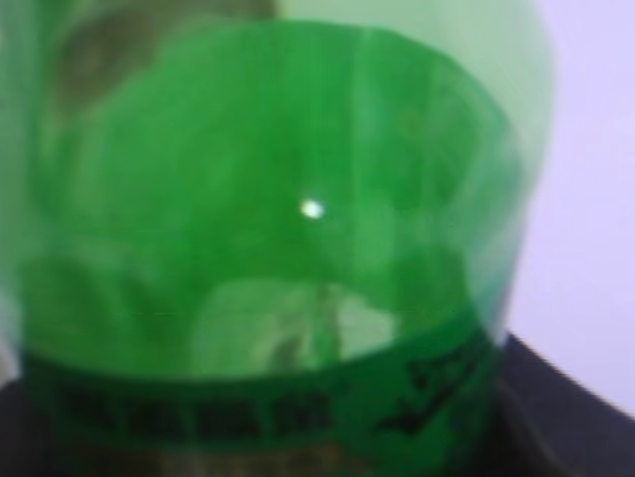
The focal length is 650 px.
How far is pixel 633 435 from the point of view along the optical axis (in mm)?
72

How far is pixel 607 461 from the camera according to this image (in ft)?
0.218

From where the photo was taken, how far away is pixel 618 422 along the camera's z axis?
0.075m

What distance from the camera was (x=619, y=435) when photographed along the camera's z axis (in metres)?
0.072

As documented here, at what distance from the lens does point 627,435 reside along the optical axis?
0.072m

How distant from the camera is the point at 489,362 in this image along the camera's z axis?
88 millimetres

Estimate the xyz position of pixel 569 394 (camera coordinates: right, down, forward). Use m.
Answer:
(0.030, 0.018, 0.081)

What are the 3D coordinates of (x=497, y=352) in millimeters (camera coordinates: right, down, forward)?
(24, 15, 91)

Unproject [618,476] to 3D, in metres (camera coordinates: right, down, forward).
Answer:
(0.028, 0.022, 0.064)

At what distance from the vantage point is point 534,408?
0.254 feet

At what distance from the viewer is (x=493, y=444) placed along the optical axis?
0.072m

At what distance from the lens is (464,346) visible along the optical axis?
3.63 inches
